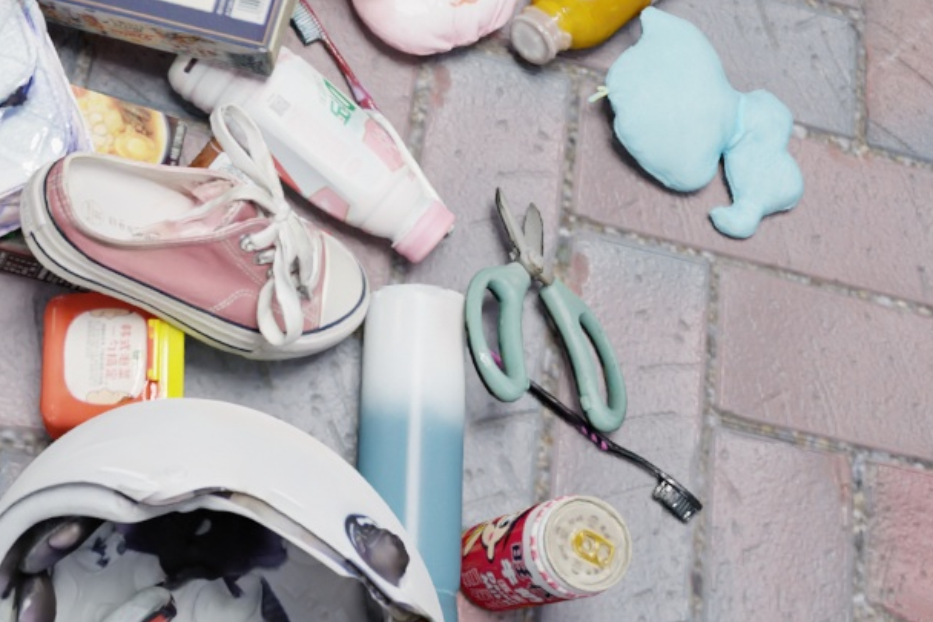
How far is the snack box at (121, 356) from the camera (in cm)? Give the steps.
Edge pixels: (60, 294), (60, 437)
Actual size parallel to the image plane ≈ 8.1 cm
Size in pixels = 437 - 294 = 143 px
Focal length ≈ 1410 px
Distance from the camera = focal length · actual size / size in pixels = 1410 · 8.1 / 143 = 79.9 cm
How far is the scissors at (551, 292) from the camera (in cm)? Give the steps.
Edge pixels: (495, 193), (622, 424)
Actual size parallel to the image plane ≈ 16.6 cm
Size in pixels = √((622 - 495)² + (424 - 193)²) = 264 px
Distance from the camera = focal length · actual size / size in pixels = 1410 · 16.6 / 264 = 88.7 cm
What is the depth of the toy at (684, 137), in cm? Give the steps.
Edge pixels: (620, 56), (794, 207)
Actual size parallel to the image plane ≈ 15.7 cm
Size in pixels = √((794 - 620)² + (207 - 56)²) = 230 px
Distance from the camera = focal length · actual size / size in pixels = 1410 · 15.7 / 230 = 96.2 cm
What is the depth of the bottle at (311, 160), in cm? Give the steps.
Edge pixels: (174, 58), (432, 252)
Actual size parallel to the image plane ≈ 20.2 cm
Size in pixels = √((432 - 174)² + (252 - 58)²) = 323 px
Distance from the camera = focal length · actual size / size in pixels = 1410 · 20.2 / 323 = 88.2 cm
